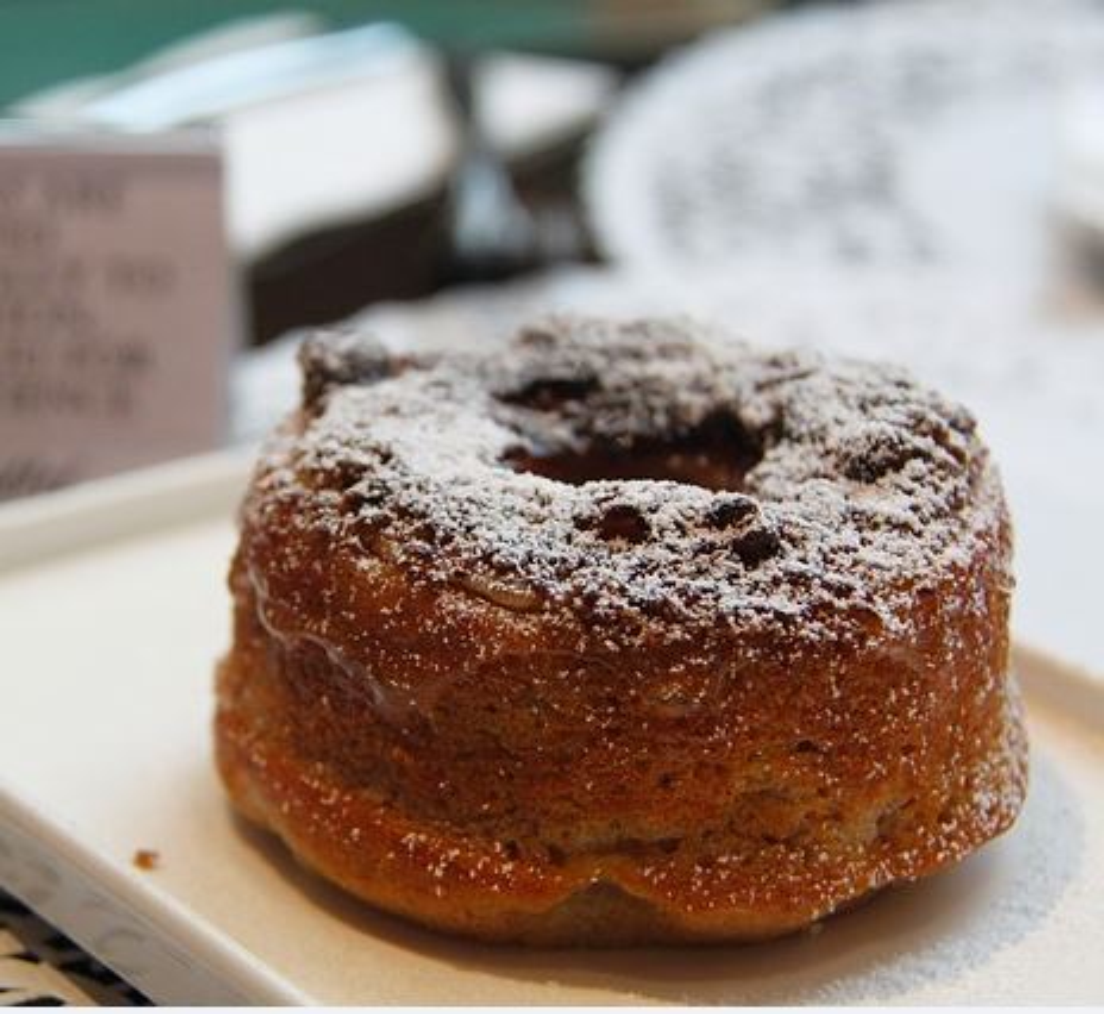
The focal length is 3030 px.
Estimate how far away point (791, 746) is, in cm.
35.0
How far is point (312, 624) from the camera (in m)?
0.363
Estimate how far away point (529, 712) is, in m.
0.350
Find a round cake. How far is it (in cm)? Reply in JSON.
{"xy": [617, 631], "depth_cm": 34.6}
